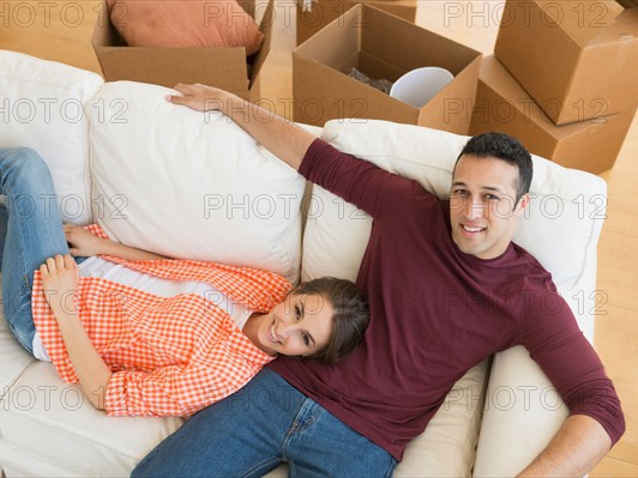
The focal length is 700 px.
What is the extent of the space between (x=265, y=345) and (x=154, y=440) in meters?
0.32

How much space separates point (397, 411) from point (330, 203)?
52cm

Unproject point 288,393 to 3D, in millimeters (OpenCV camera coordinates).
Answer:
(-68, 342, 1540)

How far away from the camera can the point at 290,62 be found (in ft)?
9.97

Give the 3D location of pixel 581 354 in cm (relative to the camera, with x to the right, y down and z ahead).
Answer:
(53, 23, 141)

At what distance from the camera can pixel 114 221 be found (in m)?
1.84

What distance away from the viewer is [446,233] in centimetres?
156

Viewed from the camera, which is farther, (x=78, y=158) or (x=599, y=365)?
(x=78, y=158)

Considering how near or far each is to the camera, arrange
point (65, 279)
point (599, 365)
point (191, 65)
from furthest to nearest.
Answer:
point (191, 65)
point (65, 279)
point (599, 365)

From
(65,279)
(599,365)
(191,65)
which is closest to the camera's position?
(599,365)

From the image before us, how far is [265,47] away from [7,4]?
167cm

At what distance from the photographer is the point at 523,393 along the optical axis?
1419mm

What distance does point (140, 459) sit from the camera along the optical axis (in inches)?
59.8

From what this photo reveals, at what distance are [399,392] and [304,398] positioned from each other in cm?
21

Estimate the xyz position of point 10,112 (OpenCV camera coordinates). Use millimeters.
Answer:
(-794, -327, 1793)

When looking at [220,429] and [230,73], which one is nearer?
[220,429]

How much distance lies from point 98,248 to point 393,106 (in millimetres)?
900

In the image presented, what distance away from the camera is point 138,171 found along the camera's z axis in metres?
1.75

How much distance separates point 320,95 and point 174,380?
1044 millimetres

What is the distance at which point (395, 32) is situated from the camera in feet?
7.56

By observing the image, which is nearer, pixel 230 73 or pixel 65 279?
pixel 65 279

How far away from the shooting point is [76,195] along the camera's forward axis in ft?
6.12

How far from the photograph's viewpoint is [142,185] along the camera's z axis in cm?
176
